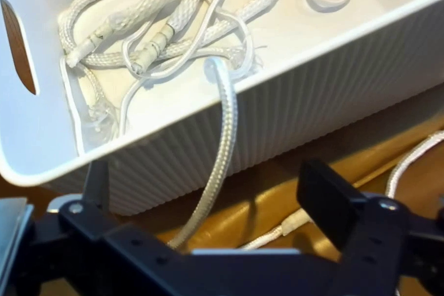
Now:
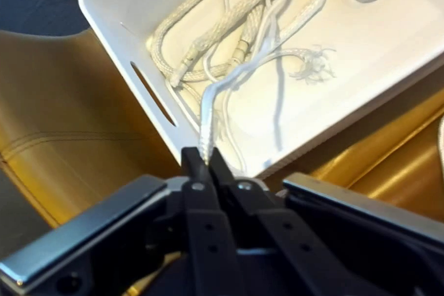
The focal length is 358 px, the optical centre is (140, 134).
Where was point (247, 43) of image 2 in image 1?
[173, 30]
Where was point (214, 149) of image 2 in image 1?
moved
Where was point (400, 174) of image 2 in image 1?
hidden
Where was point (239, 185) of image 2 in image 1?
on the gripper
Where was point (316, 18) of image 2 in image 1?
[261, 19]
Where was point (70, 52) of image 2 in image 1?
out of view
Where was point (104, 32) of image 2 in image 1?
out of view
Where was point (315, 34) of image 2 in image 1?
[256, 38]
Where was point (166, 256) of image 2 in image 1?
on the gripper
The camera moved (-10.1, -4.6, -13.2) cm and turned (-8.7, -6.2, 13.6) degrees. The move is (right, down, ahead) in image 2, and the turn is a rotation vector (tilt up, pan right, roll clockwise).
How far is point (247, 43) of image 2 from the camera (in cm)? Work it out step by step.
Match in image 1: (173, 30)
Lens distortion: small
Without the rotation = (173, 30) rotated by (8.7, 6.2, -13.6) degrees = (181, -44)
Shift in y = -44 - 43 = -87 px
Pixels from centre = -44 - 134 = -178 px
Depth = (focal length · move down - pixels from centre · move ahead) / shift = (358 · (-4.6) - (-178) · (-13.2)) / (-87) = (-1646.8 - 2349.6) / (-87) = -3996.4 / (-87) = 45.9 cm
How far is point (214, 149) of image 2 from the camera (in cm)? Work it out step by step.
Match in image 1: it moved, so can't triangulate
Estimated depth ≈ 16.3 cm
